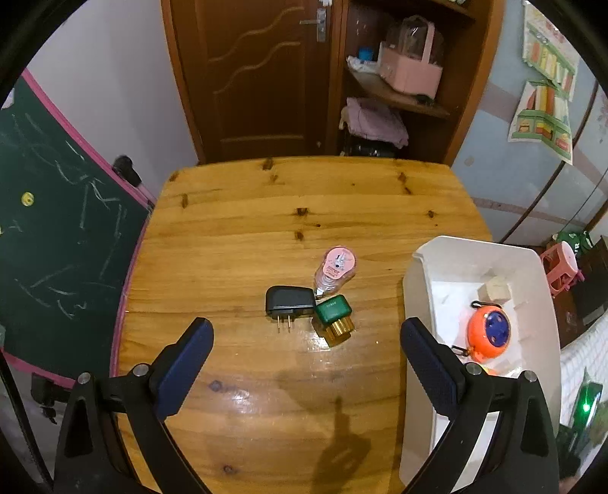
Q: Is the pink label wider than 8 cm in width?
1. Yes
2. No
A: 2. No
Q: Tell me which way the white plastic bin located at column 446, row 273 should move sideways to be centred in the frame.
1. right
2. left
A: 2. left
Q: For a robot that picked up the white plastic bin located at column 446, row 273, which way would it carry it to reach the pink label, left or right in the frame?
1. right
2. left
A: 2. left
